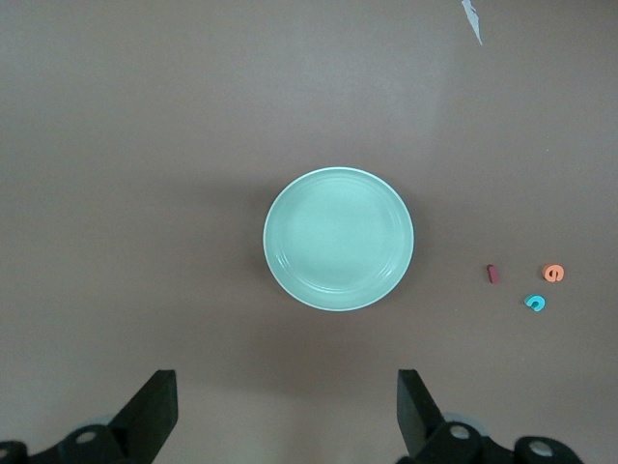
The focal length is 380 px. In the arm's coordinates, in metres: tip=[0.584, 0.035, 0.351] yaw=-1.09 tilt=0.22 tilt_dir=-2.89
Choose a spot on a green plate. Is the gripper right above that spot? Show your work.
Green plate: pixel (340, 232)
Spot straight below the gripper: (317, 203)
Offset right in the image ~ 0.031 m
Offset up in the image ~ -0.041 m
Image right, in the arm's axes = (cos(yaw), sin(yaw)) = (cos(-1.09), sin(-1.09)) = (0.462, -0.887)
Image up, in the arm's axes = (-sin(yaw), cos(yaw)) = (0.887, 0.462)
Move = offset right * image right + offset up * image up = 0.031 * (0.462, -0.887) + (-0.041) * (0.887, 0.462) = (-0.022, -0.046) m
Goal = tip + move = (0.584, 0.035) + (-0.022, -0.046) = (0.562, -0.011) m
Distance to move = sqrt((-0.022)**2 + (-0.046)**2) = 0.051 m
Lined up (within 0.02 m)? 0.051 >= 0.02, so no
